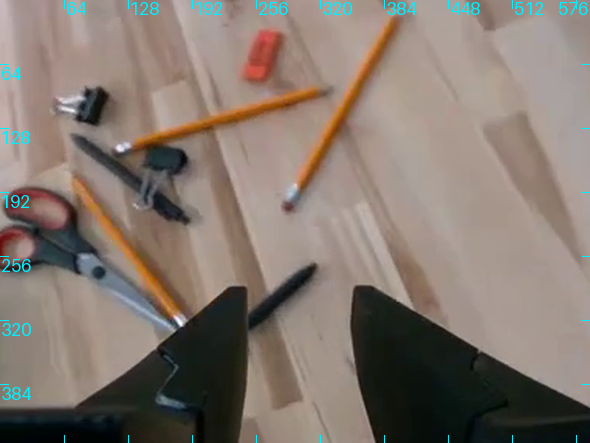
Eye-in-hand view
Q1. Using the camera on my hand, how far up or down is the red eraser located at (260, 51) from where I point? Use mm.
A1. Up: 49 mm.

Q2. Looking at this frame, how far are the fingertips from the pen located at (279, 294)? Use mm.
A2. 243 mm.

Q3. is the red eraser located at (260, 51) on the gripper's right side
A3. No.

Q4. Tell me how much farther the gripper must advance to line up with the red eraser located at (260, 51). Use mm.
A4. 350 mm.

